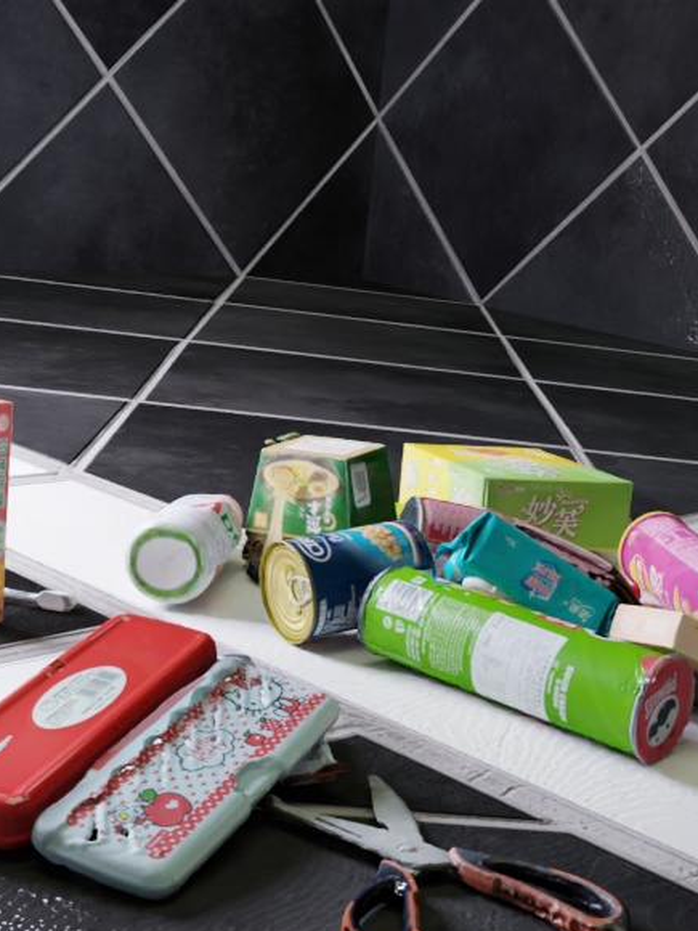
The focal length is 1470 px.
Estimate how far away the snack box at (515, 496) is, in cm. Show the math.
Edge pixels: (402, 456), (631, 515)
Real span across the line of sight ~ 23.1 cm
Span in the image = sqrt((631 - 402)**2 + (515 - 456)**2) = 236 px
Distance from the camera = focal length * real span / span in the image = 1470 * 23.1 / 236 = 143.9 cm
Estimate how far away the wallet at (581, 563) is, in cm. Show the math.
Edge pixels: (510, 516), (629, 605)
Real span across the line of sight ~ 11.6 cm
Span in the image = sqrt((629 - 510)**2 + (605 - 516)**2) = 149 px
Distance from the camera = focal length * real span / span in the image = 1470 * 11.6 / 149 = 114.4 cm
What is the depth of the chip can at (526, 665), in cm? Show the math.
Edge pixels: (366, 592), (687, 720)
Real span across the line of sight ~ 23.3 cm
Span in the image = sqrt((687 - 366)**2 + (720 - 592)**2) = 346 px
Distance from the camera = focal length * real span / span in the image = 1470 * 23.3 / 346 = 99.0 cm
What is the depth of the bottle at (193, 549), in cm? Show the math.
Edge pixels: (226, 495), (145, 595)
Real span across the line of sight ~ 10.3 cm
Span in the image = sqrt((226 - 145)**2 + (595 - 495)**2) = 129 px
Distance from the camera = focal length * real span / span in the image = 1470 * 10.3 / 129 = 117.4 cm
